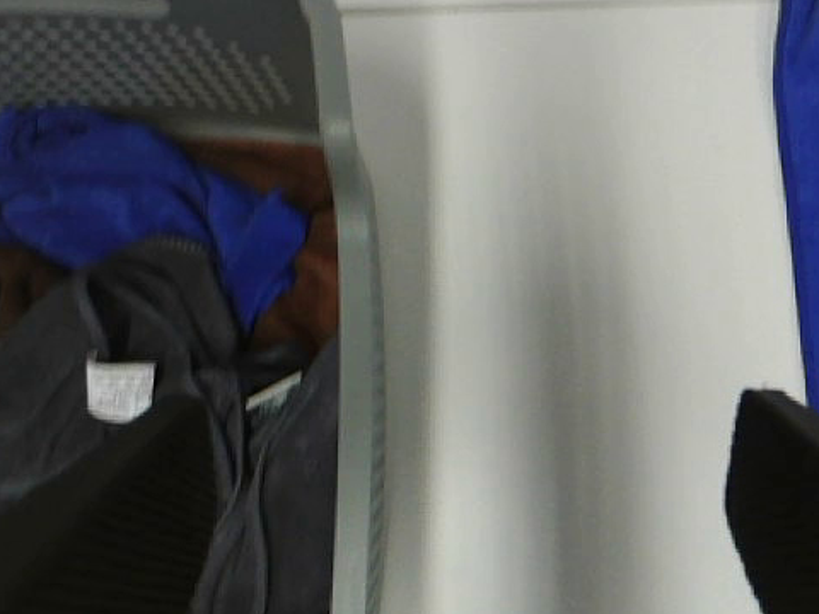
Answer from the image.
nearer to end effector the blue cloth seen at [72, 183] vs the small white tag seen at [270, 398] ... the small white tag
